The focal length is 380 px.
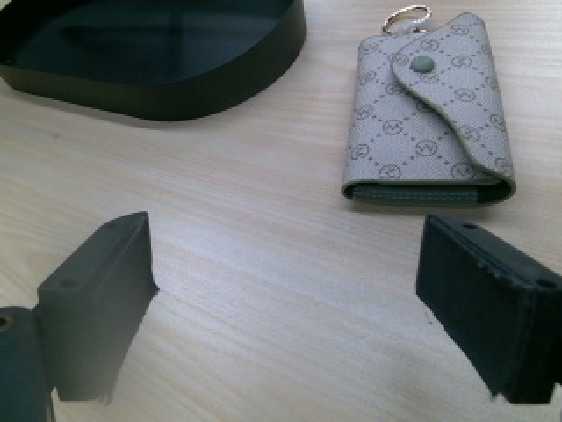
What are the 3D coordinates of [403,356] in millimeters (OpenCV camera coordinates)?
(44, 52, 141)

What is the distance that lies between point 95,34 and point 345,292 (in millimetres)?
316

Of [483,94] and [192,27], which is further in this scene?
[192,27]

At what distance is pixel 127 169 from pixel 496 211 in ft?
0.63

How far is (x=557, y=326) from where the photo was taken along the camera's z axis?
0.223ft

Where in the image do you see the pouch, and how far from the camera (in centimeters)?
(431, 106), 16.9 centimeters

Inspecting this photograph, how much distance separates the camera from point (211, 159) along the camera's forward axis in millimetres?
213

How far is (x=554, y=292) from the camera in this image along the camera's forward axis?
6.6 centimetres

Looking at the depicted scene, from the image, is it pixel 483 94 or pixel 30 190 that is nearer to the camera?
pixel 483 94

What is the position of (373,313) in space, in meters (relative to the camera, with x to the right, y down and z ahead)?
(0.035, 0.040, 0.151)

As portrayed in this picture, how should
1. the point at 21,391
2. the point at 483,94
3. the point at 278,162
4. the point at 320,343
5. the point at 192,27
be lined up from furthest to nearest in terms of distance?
the point at 192,27 > the point at 278,162 > the point at 483,94 > the point at 320,343 > the point at 21,391

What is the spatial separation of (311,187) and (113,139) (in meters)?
0.14

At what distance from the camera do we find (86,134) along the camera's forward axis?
0.25m

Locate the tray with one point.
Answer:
(143, 80)

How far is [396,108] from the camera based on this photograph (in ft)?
0.59

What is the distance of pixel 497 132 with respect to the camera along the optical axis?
6.26 inches

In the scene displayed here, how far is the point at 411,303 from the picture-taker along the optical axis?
5.94 inches

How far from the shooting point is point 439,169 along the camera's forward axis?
6.24 inches

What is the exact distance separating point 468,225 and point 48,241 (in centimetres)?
20.5
